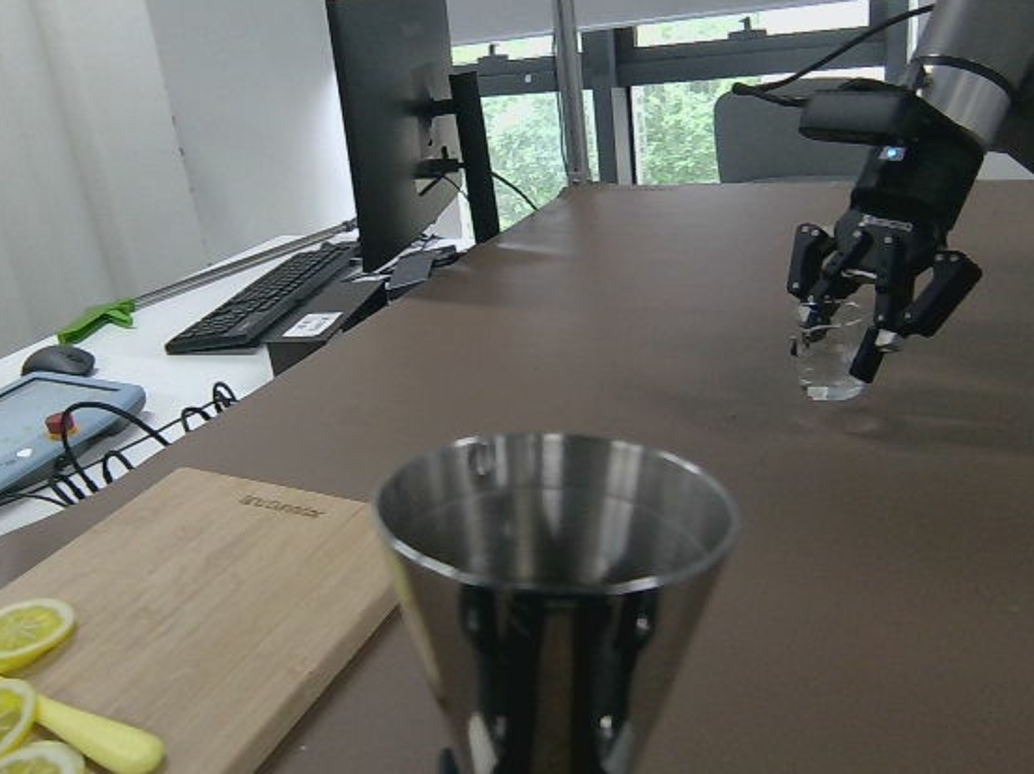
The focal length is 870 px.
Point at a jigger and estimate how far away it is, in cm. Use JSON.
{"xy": [526, 647], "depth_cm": 18.6}
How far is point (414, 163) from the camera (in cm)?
119.2
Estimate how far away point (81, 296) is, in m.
2.682
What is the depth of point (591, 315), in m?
0.923
